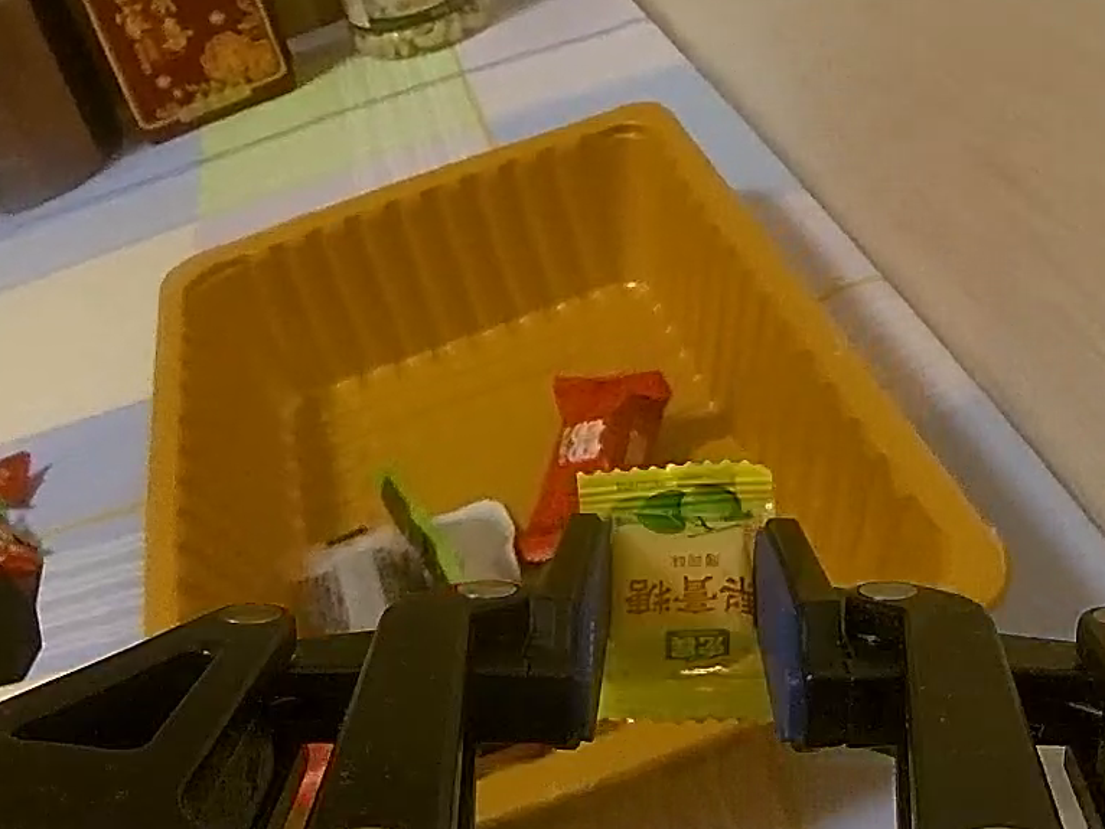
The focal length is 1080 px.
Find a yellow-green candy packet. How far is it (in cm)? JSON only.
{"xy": [685, 587], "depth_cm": 13.0}
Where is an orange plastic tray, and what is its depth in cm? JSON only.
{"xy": [209, 327], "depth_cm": 38.7}
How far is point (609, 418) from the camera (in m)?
0.338
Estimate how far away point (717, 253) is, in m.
0.363
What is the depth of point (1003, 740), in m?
0.069
